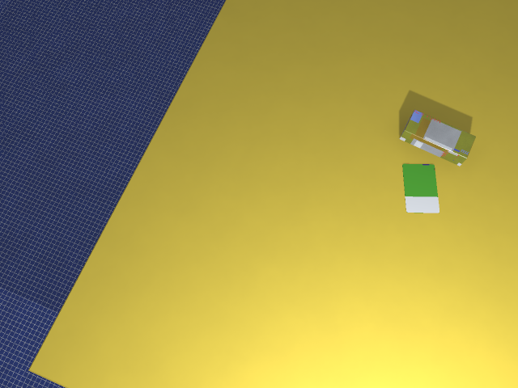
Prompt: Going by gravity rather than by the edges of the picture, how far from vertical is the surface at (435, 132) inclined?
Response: roughly 90 degrees

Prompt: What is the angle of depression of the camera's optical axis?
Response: roughly 70 degrees

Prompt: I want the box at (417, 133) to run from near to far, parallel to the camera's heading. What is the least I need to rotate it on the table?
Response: roughly 62 degrees

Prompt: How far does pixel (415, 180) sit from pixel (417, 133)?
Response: roughly 7.7 cm

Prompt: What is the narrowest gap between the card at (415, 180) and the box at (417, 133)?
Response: roughly 1.8 cm

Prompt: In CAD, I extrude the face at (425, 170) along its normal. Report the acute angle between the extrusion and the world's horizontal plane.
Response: roughly 90 degrees

